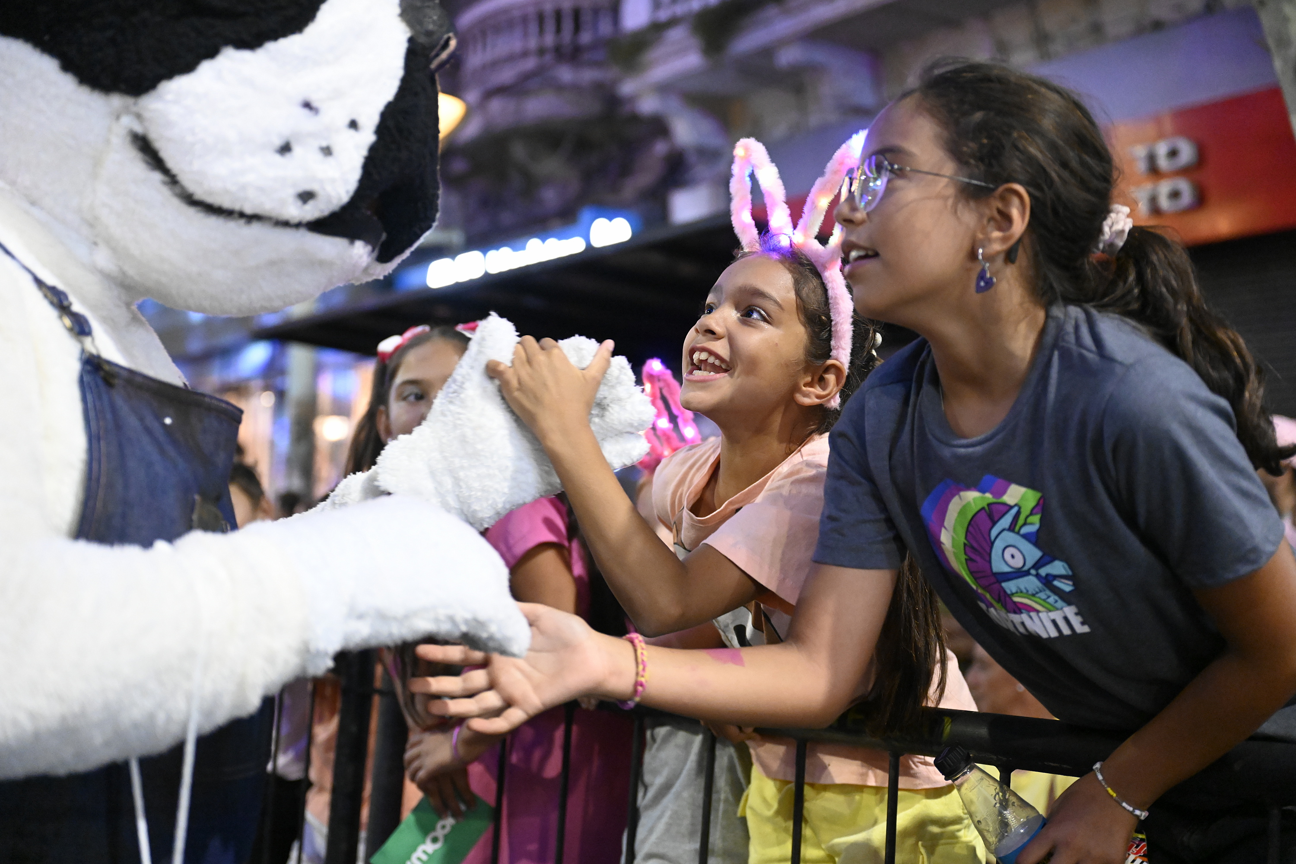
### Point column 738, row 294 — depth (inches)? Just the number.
57.3

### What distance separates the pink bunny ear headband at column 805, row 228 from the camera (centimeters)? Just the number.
148.8

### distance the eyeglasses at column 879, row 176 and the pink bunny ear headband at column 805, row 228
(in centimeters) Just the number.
37.3

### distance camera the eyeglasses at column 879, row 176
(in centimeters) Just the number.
111.6

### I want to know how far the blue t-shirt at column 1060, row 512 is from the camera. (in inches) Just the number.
39.7

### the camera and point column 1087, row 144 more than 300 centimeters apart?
Nope

